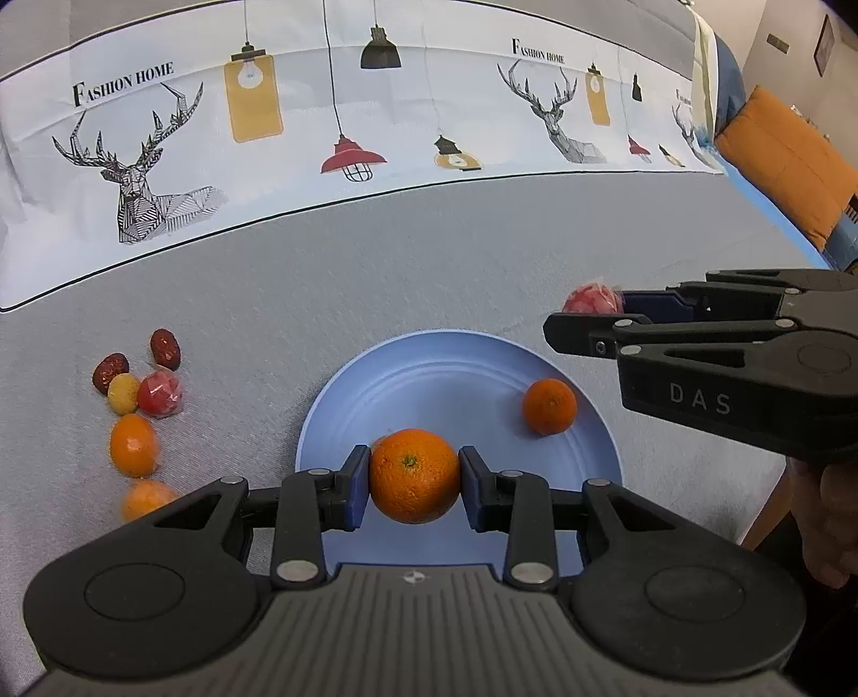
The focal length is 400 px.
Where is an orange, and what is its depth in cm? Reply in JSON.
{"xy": [413, 475], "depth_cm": 13.0}
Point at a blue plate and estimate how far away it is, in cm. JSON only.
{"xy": [376, 386], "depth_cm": 25.6}
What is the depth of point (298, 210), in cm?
36.9
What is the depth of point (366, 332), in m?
0.296
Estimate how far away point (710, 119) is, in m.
0.833
